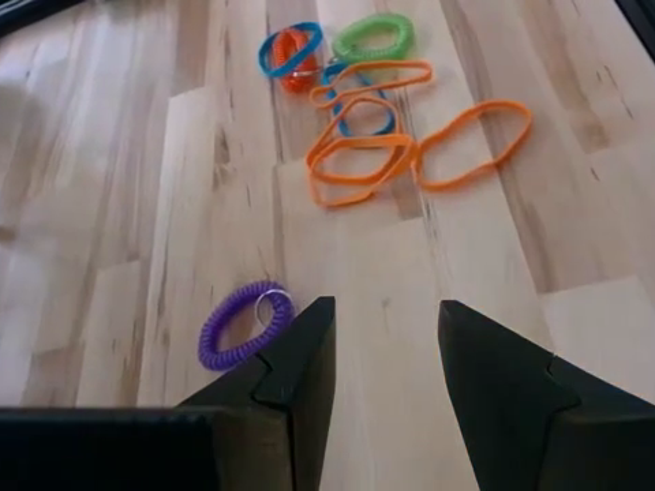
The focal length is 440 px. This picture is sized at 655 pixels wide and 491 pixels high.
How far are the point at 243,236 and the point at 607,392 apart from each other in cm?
23.5

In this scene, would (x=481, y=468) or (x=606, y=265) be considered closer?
(x=481, y=468)

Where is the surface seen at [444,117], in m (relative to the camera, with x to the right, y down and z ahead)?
(0.070, -0.076, 0.261)

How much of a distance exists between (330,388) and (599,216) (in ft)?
0.579

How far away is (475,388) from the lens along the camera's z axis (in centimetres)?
8.1

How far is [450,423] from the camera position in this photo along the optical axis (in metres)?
0.190

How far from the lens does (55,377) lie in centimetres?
28.0

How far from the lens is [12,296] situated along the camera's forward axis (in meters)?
0.325

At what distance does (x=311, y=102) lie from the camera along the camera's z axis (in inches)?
11.72

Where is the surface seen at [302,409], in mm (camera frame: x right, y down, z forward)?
(-4, 25, 67)

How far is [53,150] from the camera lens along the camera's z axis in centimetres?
38.9

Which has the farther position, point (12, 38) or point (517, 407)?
point (12, 38)

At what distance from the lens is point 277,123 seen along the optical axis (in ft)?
1.012

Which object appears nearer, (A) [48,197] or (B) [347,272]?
(B) [347,272]

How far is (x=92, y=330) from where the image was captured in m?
0.286

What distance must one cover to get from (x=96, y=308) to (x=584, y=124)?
312mm

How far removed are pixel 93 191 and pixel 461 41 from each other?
0.288 metres
